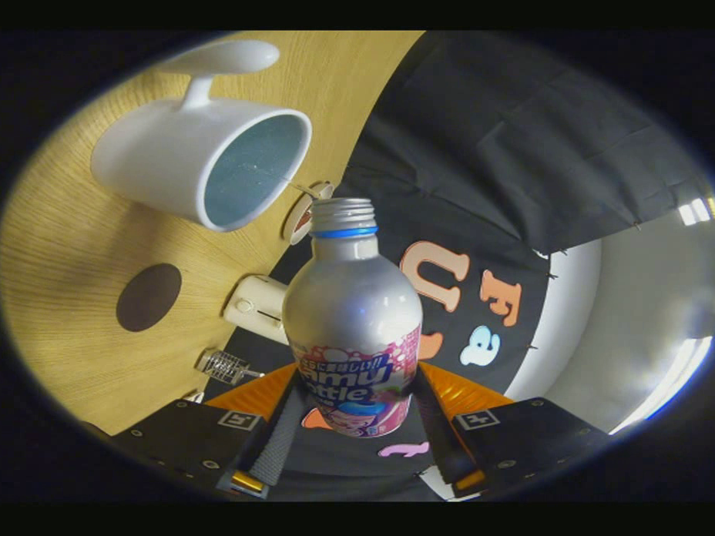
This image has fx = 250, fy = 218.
Depth of the surface at 327,312 from the viewer?
=> about 0.093 m
I need the actual distance from the surface at 370,330 to the surface at 377,326, not the on-screen one.
=> about 0.003 m
The silver bottle is how far from the camera?
=> about 0.092 m
